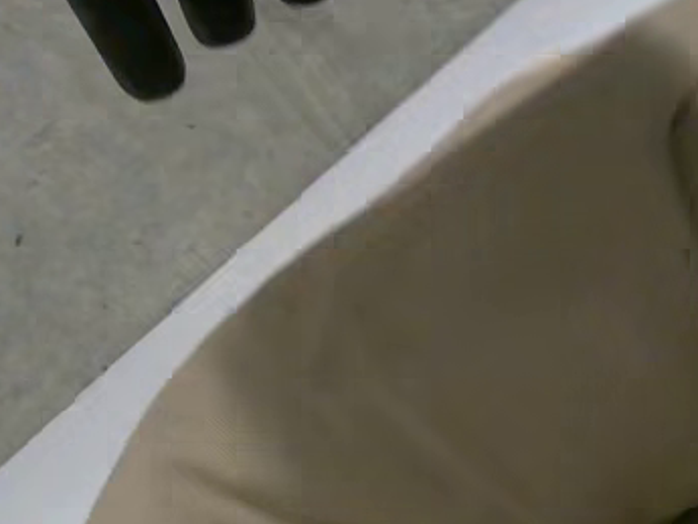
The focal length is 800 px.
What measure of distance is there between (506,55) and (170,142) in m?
0.23

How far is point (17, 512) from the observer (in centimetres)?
43.7

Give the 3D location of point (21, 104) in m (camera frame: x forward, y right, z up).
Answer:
(0.513, -0.203, 0.099)

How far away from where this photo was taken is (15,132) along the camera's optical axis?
1.686ft

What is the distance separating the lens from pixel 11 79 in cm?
50.9

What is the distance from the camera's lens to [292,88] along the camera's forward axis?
57.3 centimetres

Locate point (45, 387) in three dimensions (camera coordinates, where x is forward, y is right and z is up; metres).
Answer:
(0.540, -0.194, -0.080)

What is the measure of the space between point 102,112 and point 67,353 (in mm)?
159

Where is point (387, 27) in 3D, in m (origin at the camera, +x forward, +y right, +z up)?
(0.593, 0.030, 0.178)

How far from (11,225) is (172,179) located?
0.10m

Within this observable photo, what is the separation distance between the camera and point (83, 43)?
1.710ft

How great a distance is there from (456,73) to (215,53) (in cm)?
17.0

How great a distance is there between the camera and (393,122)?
57.5cm

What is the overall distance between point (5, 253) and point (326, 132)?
0.23m

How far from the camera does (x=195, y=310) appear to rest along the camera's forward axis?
52.3 cm

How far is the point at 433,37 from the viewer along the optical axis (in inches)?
23.90

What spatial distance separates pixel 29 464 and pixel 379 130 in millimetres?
312

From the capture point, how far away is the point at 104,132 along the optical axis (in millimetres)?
532
